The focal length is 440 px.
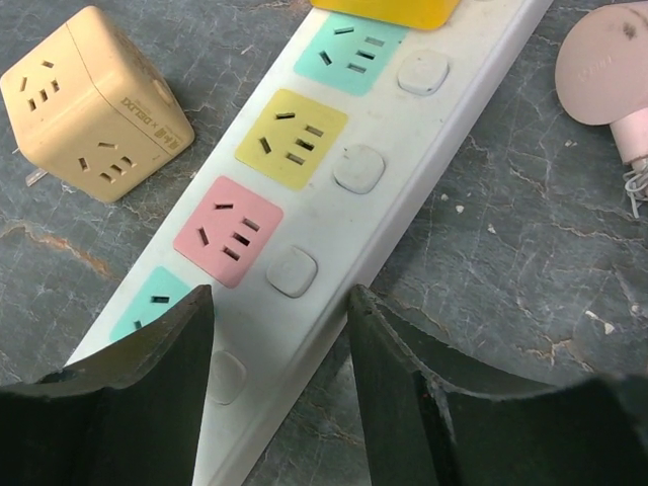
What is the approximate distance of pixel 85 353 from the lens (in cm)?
15.5

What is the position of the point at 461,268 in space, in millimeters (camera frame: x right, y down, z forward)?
(49, 9, 164)

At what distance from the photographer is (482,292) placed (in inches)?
6.28

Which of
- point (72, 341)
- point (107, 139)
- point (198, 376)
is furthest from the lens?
point (72, 341)

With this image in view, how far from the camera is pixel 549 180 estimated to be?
0.542 feet

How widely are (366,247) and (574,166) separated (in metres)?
0.084

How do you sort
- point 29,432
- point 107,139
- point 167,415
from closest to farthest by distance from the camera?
point 29,432 → point 167,415 → point 107,139

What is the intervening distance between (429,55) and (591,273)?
0.301 ft

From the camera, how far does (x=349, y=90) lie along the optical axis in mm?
161

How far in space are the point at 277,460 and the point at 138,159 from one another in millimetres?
142

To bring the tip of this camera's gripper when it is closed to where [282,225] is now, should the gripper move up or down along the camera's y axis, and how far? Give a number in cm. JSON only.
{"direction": "up", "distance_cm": 2.3}

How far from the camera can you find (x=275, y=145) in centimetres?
16.1

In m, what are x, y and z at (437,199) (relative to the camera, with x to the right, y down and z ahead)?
(0.043, -0.017, 0.174)

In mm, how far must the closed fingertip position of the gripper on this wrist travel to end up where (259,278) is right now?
9

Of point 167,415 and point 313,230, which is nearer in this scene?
point 167,415

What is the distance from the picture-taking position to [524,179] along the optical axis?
0.167m

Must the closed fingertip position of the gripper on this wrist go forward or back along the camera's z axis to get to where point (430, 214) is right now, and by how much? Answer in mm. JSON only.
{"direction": "forward", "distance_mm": 24}

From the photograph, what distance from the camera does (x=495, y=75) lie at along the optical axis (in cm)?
15.9

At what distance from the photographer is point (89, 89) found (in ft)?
0.535

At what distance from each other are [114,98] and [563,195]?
0.172 meters

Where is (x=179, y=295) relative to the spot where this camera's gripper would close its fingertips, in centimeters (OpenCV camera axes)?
(-3.7, 0.2, 0.5)

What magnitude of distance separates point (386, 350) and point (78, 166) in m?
0.157

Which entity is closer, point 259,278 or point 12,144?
point 259,278

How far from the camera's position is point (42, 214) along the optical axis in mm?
227

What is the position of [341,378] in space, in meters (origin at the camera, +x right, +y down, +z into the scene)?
(0.006, 0.050, 0.162)

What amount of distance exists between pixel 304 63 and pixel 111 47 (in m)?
0.078

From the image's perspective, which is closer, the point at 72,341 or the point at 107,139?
the point at 107,139
